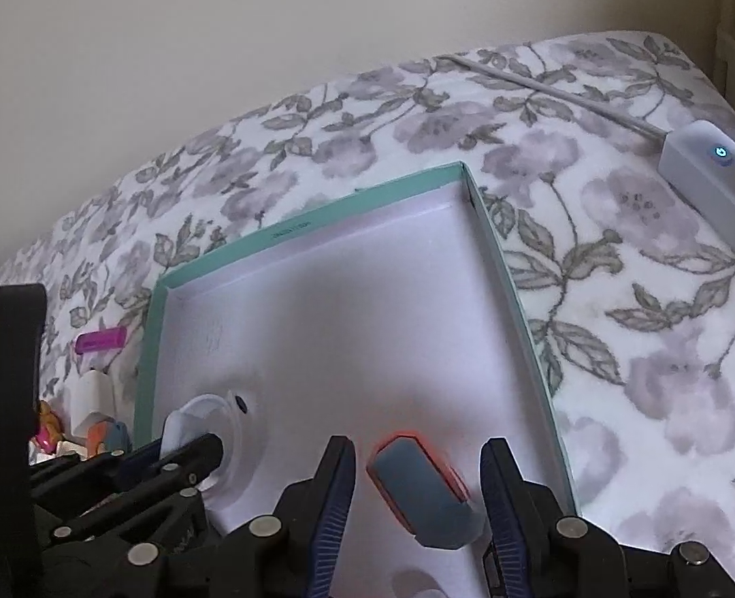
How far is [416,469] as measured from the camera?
0.11 meters

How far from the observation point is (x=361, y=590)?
6.27 inches

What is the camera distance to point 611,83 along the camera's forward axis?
26.9 centimetres

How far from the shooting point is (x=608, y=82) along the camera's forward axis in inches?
10.66

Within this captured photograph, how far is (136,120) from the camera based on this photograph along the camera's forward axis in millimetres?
442

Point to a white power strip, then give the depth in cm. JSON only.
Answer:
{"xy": [734, 200], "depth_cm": 15.8}

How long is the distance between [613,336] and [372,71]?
1.117ft

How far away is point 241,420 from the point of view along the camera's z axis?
0.736 ft

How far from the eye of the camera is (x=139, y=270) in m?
0.36

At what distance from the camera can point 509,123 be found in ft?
0.91

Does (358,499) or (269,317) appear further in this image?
(269,317)

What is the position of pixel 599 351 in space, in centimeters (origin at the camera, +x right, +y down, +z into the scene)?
(11.1, 2.4, 17.8)

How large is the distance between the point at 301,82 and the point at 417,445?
16.10 inches

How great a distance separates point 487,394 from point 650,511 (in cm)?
9.6

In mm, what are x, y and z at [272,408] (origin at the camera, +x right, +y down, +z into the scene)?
(-54, 60, 226)

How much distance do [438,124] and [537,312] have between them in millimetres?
175

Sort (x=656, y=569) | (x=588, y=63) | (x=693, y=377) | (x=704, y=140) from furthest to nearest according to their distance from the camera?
(x=588, y=63) → (x=704, y=140) → (x=693, y=377) → (x=656, y=569)

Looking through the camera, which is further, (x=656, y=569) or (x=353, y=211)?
(x=353, y=211)
